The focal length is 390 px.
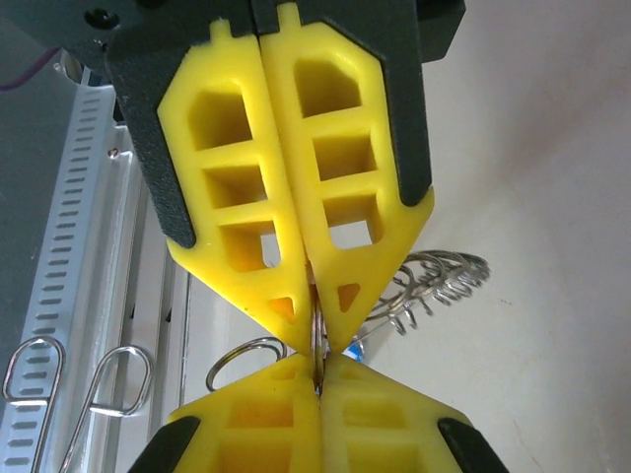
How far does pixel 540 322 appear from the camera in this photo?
257mm

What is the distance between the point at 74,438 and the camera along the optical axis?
0.859 ft

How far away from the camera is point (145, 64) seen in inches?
2.56

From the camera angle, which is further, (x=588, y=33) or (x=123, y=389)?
(x=588, y=33)

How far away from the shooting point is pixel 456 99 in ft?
1.078

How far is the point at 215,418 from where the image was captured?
0.207 ft

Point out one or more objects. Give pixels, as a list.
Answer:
- keyring [436, 277]

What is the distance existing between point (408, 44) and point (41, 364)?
1.101 feet

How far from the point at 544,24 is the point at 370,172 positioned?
0.387 meters

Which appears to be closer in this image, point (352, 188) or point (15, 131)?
point (352, 188)

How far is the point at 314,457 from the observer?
5.4cm

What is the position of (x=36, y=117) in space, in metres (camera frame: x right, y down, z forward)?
(-0.270, -0.116, 0.374)

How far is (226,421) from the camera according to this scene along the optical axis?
63 mm

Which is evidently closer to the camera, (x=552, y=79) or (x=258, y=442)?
(x=258, y=442)

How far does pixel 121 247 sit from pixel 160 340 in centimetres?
8.5

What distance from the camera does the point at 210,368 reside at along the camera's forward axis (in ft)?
0.891

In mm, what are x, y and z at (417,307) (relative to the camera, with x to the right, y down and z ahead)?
(73, 50, 270)

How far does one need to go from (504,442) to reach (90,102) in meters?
0.444
